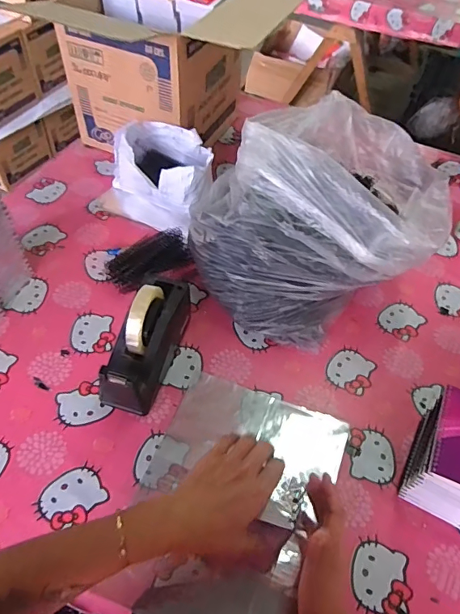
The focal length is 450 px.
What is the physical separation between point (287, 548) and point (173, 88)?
840 mm

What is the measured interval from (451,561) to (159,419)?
446mm

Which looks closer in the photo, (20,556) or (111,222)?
(20,556)

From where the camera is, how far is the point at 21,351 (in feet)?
2.50

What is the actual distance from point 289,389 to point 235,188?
0.33m

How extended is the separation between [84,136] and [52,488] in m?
0.84

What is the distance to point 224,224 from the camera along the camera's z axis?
0.72 meters

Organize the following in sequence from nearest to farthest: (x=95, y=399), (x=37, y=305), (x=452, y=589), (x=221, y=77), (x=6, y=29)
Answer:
(x=452, y=589) < (x=95, y=399) < (x=37, y=305) < (x=221, y=77) < (x=6, y=29)

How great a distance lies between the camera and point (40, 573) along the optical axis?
385 mm

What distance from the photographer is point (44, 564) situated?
390 millimetres

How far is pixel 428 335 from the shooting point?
816mm

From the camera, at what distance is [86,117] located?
3.551 ft

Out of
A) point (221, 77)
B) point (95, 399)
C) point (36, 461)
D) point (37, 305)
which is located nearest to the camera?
point (36, 461)

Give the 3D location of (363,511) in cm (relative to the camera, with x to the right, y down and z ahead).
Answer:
(18.6, 28.6, 62.0)

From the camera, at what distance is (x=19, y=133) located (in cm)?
226.3

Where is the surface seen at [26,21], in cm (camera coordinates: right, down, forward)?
(-89.6, -125.1, 205.1)

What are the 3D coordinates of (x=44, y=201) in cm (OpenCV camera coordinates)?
(-41.4, -23.2, 102.3)

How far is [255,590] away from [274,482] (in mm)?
178

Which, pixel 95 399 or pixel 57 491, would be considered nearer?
pixel 57 491

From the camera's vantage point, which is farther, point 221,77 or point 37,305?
point 221,77

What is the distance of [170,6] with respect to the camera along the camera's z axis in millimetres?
987

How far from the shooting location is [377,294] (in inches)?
34.19

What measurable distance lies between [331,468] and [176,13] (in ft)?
3.13
